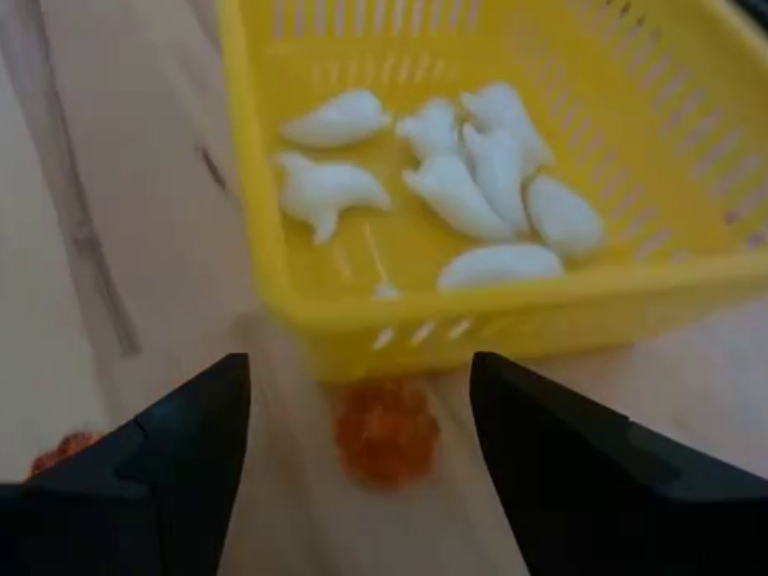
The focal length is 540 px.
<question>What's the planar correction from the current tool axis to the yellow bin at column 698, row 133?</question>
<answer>Right: 8 cm, up: 5 cm.</answer>
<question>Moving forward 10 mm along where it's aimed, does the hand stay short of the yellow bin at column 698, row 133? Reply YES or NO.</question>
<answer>YES.</answer>
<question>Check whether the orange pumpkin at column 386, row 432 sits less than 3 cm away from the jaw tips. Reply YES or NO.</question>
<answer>YES.</answer>
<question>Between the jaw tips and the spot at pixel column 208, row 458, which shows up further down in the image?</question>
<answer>The spot at pixel column 208, row 458.</answer>
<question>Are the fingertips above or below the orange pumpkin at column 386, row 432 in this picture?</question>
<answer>Above.</answer>
